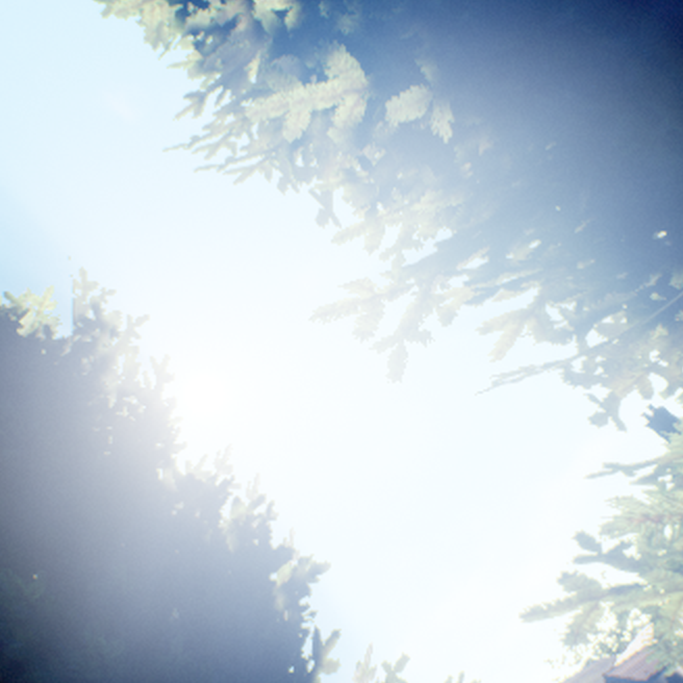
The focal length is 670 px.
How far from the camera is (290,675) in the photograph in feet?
18.4

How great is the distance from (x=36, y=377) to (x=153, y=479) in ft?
6.62

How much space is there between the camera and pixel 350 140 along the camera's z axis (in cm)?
395

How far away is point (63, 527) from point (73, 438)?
90 centimetres

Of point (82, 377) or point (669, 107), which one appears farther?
point (82, 377)

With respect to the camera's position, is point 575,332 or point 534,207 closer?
point 534,207

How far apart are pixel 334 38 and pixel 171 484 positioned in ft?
14.6

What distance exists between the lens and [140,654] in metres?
4.98

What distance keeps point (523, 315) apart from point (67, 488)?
5.28 m

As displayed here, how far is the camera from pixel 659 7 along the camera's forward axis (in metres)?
3.12

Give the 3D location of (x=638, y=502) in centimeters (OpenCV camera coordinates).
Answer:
(61, 33, 130)

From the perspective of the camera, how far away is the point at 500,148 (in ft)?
10.7

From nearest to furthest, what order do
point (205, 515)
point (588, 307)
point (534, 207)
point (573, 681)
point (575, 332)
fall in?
point (534, 207), point (588, 307), point (575, 332), point (205, 515), point (573, 681)

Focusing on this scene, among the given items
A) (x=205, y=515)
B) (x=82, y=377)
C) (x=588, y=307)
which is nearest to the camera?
(x=588, y=307)

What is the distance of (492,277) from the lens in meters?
3.56

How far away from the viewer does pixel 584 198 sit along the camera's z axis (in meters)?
2.73

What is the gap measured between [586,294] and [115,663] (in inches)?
174

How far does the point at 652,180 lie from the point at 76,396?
688cm

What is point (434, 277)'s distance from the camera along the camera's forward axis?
411 centimetres

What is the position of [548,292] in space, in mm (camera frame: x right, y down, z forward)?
(1061, -236, 3359)

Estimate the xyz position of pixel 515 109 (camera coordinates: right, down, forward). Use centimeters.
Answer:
(73, -96, 282)

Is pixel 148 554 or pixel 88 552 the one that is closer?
pixel 88 552

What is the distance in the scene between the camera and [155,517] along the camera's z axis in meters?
6.35
